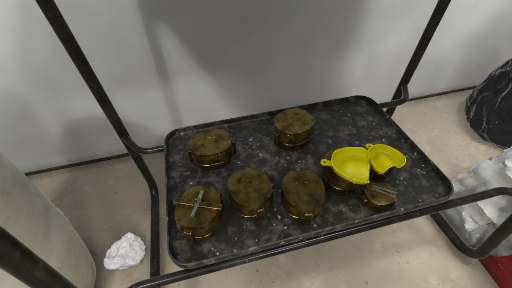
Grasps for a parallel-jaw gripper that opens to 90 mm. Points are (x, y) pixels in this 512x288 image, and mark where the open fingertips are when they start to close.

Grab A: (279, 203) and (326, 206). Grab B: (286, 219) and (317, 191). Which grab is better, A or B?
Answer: A

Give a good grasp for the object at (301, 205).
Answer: [[279, 199], [326, 206]]

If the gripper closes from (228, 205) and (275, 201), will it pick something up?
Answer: Yes

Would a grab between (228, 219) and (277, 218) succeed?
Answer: No

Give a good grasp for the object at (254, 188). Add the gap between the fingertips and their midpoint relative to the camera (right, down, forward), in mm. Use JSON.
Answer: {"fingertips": [[227, 198], [273, 194]], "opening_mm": 90, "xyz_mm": [-11, 103, 548]}

